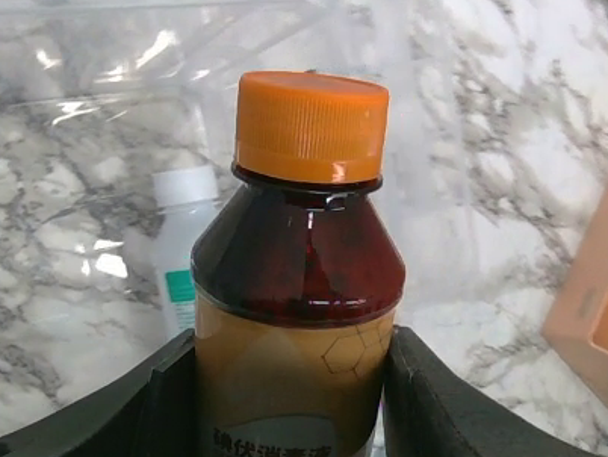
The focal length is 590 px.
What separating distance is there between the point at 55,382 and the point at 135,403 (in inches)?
7.98

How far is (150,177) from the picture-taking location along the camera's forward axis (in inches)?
11.77

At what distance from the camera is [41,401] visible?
26.8 centimetres

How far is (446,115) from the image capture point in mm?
412

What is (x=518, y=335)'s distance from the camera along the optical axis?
453mm

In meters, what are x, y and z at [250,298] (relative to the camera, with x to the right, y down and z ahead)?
(-0.010, 0.013, 0.106)

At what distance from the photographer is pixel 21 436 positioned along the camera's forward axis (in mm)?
82

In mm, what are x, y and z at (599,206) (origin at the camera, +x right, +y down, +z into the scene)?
(259, -19, 512)

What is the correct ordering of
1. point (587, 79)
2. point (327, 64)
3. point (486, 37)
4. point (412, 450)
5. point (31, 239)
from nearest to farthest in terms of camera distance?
point (412, 450) → point (31, 239) → point (327, 64) → point (486, 37) → point (587, 79)

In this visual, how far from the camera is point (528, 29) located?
18.19 inches

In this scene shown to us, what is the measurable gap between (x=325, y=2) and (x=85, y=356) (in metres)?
0.24

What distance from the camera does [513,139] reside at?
1.479 ft

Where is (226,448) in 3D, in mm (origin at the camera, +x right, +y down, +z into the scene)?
(-16, 44, 117)

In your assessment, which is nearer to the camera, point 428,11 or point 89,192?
point 89,192

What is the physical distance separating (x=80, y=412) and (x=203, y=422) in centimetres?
3.7

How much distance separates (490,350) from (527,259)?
7.9cm

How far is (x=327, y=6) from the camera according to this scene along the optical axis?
14.12 inches

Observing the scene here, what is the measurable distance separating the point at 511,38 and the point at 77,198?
339 mm

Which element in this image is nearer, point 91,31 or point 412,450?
point 412,450

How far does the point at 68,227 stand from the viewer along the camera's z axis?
10.91 inches

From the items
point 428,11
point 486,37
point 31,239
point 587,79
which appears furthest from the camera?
point 587,79

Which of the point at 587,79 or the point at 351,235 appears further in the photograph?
the point at 587,79

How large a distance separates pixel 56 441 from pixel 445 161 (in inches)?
14.36
